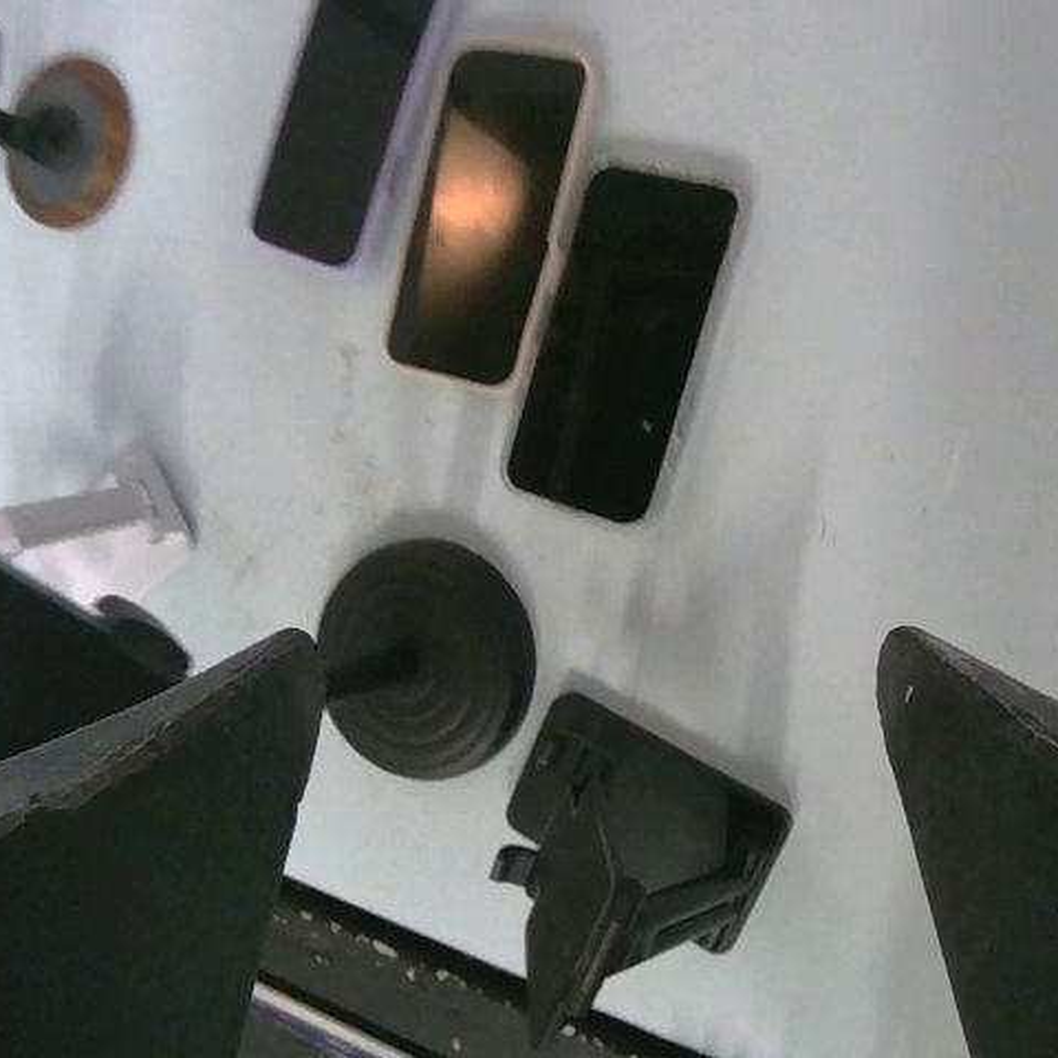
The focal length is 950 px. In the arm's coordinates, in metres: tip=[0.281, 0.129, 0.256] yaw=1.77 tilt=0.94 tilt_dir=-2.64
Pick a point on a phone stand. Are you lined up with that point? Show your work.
Phone stand: at (657, 836)
Spot straight below the gripper: (840, 572)
Gap right in the picture ≈ -0.074 m
Gap up in the picture ≈ -0.110 m
Picture right, in the arm's axes = (cos(yaw), sin(yaw)) = (cos(1.77), sin(1.77)) = (-0.198, 0.980)
Picture up, in the arm's axes = (-sin(yaw), cos(yaw)) = (-0.980, -0.198)
Move = gap right × picture right + gap up × picture up = -0.074 × (-0.198, 0.980) + (-0.110) × (-0.980, -0.198) = (0.122, -0.051) m
Goal = tip + move = (0.281, 0.129) + (0.122, -0.051) = (0.403, 0.078) m
Length of the move = √(0.122² + (-0.051)²) = 0.132 m
Lined up (within 0.02 m)? 0.132 ≥ 0.02, so no
